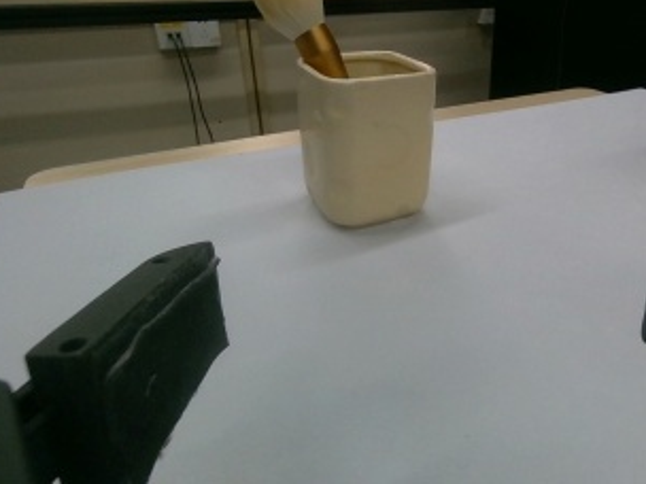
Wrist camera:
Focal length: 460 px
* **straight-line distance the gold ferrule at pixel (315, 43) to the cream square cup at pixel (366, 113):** 65 mm
